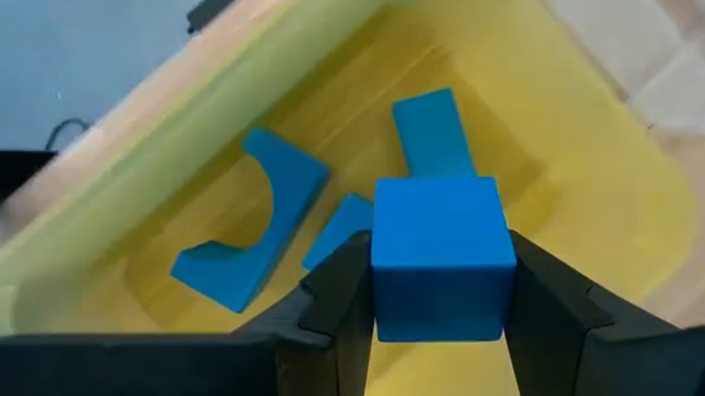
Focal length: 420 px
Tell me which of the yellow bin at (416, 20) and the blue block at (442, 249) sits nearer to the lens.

blue block

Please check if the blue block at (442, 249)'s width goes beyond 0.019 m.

Yep

